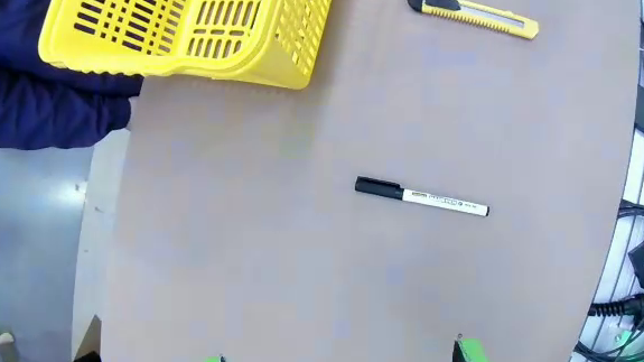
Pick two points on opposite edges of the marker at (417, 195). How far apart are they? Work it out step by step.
Real size ≈ 13.7 cm
Edges: (356, 183), (488, 210)
Apparent size = sqrt((488 - 356)^2 + (210 - 183)^2) = 135 px
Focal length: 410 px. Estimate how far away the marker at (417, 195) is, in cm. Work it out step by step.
Distance = focal length * real size / apparent size = 410 * 13.7 / 135 = 41.6 cm
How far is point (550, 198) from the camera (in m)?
0.361
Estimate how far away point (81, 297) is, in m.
1.752
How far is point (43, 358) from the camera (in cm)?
191.4
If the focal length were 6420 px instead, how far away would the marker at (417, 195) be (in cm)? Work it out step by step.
Distance = focal length * real size / apparent size = 6420 * 13.7 / 135 = 651.5 cm
